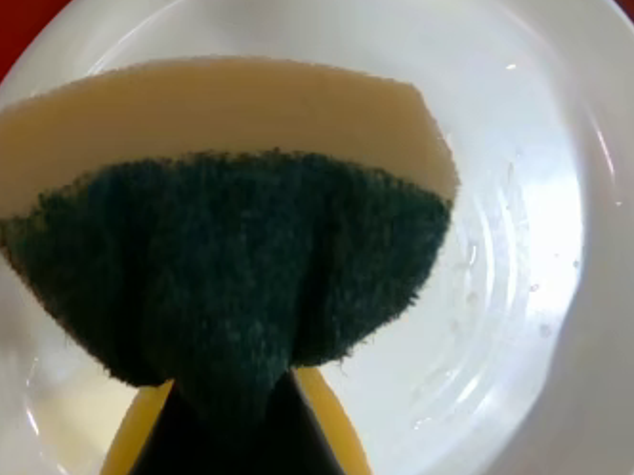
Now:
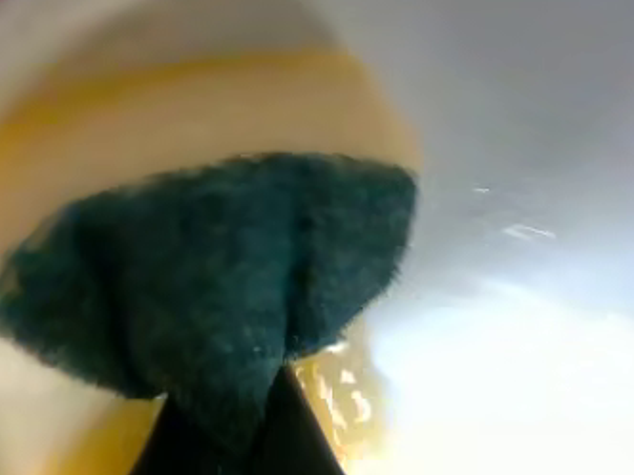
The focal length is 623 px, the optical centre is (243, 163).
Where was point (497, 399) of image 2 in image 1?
hidden
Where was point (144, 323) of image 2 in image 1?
moved
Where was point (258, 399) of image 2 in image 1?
on the gripper
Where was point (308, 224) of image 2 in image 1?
moved
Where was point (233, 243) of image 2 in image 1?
moved
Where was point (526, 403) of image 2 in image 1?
hidden
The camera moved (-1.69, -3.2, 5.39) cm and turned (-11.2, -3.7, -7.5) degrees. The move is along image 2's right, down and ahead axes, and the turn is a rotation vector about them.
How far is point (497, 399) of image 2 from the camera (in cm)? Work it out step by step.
In image 1: hidden, so can't triangulate
Depth ≈ 11.9 cm
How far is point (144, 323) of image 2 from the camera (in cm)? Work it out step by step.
In image 1: it moved, so can't triangulate
Depth ≈ 8.8 cm
